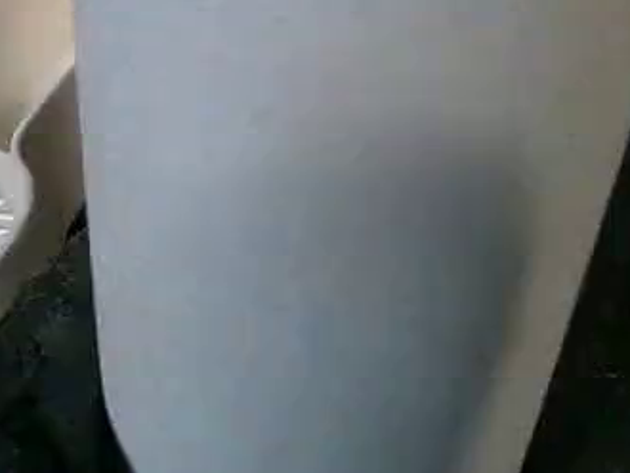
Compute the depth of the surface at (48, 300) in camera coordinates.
Roughly 74 mm from the viewpoint.

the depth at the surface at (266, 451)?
Somewhere near 63 mm.

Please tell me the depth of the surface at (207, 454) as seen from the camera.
Maybe 65 mm.

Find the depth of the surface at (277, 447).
Looks like 63 mm.

